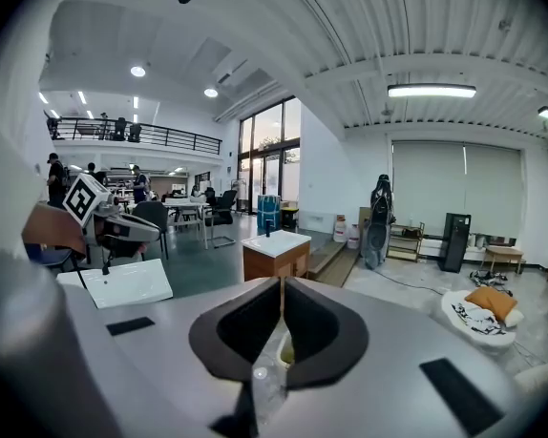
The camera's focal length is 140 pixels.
Has the spot at (276, 268) got more than 1.4 metres of space between it and the camera? Yes or no?
No
How far is the spot at (412, 200) away from the spot at (160, 124)? Roughly is fine. Reply in plain English.
The distance separating the spot at (412, 200) and the spot at (160, 124) is roughly 8.8 metres.
What's the camera's distance to the spot at (314, 250)? Roughly is fine. Reply in plain English.
From where the picture was taken, the spot at (314, 250) is about 2.5 metres away.
How long would a straight line from the spot at (407, 195) to the spot at (276, 268) be? Roughly is fine. Reply in plain English.
The distance separating the spot at (407, 195) and the spot at (276, 268) is roughly 3.2 metres.
